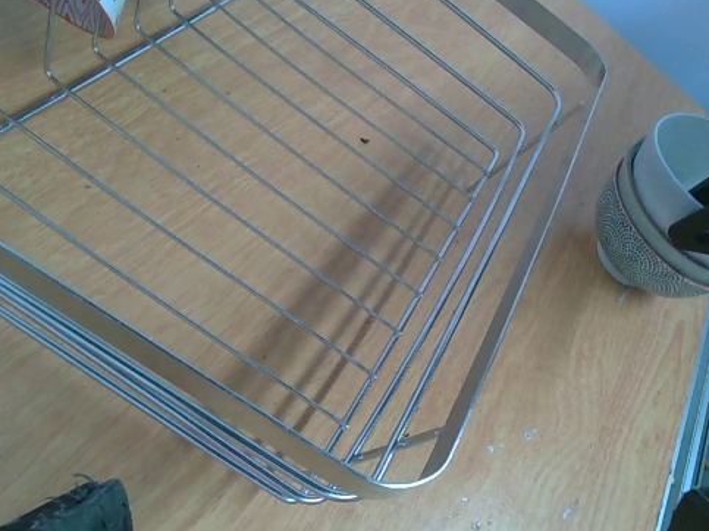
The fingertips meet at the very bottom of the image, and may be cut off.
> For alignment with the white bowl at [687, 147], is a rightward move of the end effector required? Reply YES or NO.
YES
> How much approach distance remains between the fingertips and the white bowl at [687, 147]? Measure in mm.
It's 355 millimeters.
